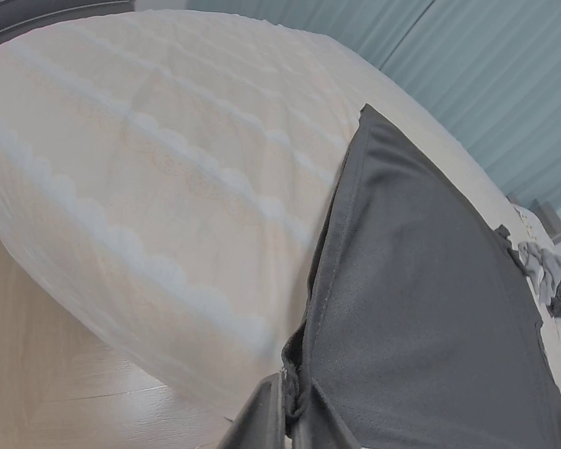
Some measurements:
How much extra depth does the point at [150, 82] have over the point at [222, 267]?
=> 6 cm
i need the depth for the point at [186, 280]
=> 11 cm
How far back from the lens is the point at [338, 84]?
=> 43 cm
The point at [253, 220] vs the point at [193, 241]: is the first one farther from the camera? Yes or no?
=> Yes
Camera distance of the point at [303, 172]?
=> 20 cm
How far off is the point at [193, 241] from the point at [222, 267]?
=> 2 cm
